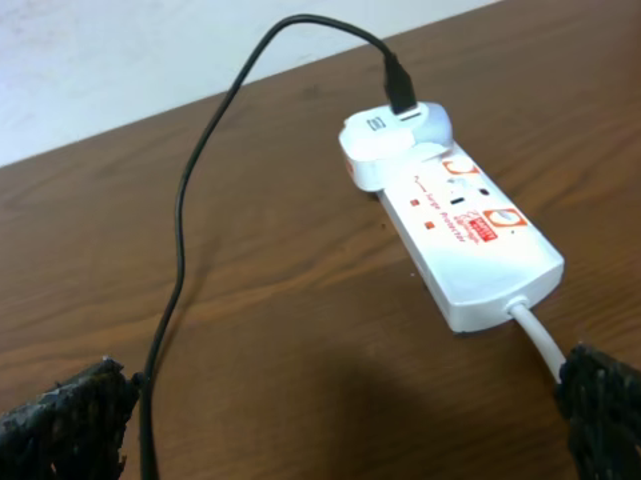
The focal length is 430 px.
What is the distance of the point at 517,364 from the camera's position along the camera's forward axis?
0.663 ft

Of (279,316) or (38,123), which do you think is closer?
(279,316)

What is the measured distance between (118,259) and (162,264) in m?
0.047

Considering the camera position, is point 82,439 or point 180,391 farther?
point 180,391

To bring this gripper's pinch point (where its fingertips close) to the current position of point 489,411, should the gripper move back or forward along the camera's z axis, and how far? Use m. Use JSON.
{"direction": "forward", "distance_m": 0.096}

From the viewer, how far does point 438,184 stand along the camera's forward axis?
26.8 cm

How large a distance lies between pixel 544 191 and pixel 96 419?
279mm

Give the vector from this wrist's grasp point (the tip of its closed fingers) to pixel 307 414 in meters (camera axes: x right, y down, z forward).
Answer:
(-0.008, 0.051, 0.117)

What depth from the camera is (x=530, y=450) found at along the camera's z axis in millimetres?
175

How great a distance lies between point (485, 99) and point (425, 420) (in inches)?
11.39

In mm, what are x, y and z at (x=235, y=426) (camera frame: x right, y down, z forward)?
(-42, 93, 217)

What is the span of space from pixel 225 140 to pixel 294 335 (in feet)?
0.856

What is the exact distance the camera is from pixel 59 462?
0.249ft

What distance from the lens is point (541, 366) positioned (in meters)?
0.198

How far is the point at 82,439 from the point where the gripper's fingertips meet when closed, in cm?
4.9

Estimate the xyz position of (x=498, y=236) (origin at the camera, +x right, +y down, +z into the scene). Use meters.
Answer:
(0.095, -0.002, 0.227)

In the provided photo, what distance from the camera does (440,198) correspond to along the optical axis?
0.259 m

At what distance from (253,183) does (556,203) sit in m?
0.233

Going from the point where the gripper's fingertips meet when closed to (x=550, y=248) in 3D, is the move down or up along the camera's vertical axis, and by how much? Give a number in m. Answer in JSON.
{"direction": "up", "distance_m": 0.030}

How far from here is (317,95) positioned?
46.4cm

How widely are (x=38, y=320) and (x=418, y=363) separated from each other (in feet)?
0.892

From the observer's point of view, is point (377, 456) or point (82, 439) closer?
point (82, 439)

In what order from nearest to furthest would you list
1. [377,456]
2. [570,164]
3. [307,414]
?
1. [377,456]
2. [307,414]
3. [570,164]

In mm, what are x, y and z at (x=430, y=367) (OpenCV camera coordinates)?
(55, 63, 213)

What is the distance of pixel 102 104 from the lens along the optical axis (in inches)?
20.33

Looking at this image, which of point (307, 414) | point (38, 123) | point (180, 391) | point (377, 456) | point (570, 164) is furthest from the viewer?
point (38, 123)

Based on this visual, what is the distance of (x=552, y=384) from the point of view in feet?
0.628
